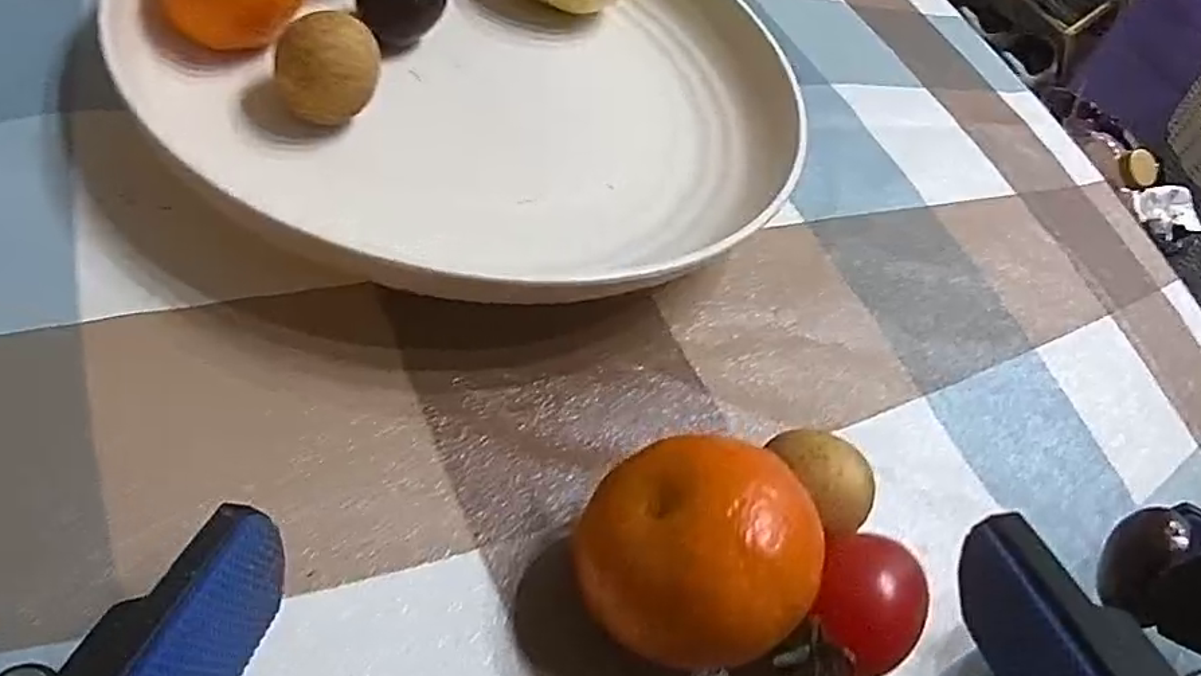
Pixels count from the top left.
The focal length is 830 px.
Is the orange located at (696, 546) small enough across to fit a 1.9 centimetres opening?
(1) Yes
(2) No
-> (2) No
